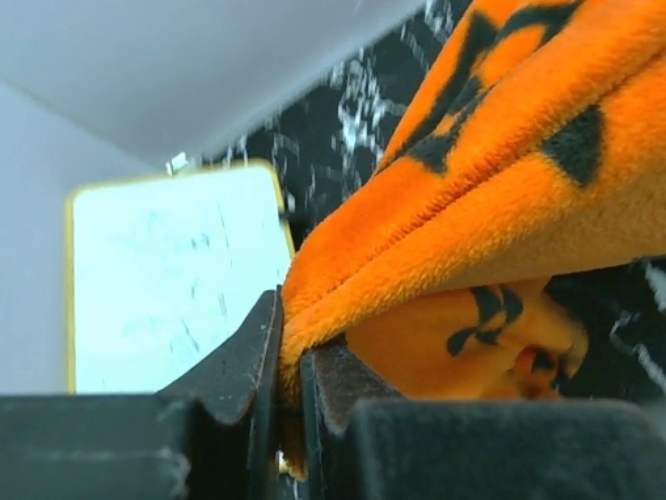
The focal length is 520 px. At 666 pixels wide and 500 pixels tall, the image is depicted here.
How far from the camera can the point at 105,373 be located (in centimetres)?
42.0

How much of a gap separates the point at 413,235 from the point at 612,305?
333 millimetres

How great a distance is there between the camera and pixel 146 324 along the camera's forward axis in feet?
1.462

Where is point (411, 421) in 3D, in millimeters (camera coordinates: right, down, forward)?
(5, 12, 35)

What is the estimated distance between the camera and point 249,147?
59.2 centimetres

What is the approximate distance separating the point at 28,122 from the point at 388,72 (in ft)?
1.224

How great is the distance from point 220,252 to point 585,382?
32.1 centimetres

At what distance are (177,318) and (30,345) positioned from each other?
0.120m

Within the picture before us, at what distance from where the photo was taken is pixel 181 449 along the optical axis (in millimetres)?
40

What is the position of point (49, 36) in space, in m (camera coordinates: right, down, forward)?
(-0.256, -0.193, 0.442)

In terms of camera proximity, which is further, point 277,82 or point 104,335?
point 277,82

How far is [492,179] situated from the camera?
10.4 cm

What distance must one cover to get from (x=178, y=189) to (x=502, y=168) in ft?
1.507

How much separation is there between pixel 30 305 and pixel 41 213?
9.8 centimetres

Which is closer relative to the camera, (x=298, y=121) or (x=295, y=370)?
(x=295, y=370)

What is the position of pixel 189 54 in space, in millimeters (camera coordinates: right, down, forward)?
(-146, -199, 511)

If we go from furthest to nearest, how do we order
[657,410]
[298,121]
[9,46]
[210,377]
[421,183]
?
1. [298,121]
2. [9,46]
3. [657,410]
4. [421,183]
5. [210,377]

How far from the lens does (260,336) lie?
0.111m

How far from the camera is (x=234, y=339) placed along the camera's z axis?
4.28 inches

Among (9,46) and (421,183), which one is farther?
(9,46)

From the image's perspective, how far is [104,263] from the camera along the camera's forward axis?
46.9 cm

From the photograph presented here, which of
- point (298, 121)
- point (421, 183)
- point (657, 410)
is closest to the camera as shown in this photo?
point (421, 183)

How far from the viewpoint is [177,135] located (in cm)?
59.2
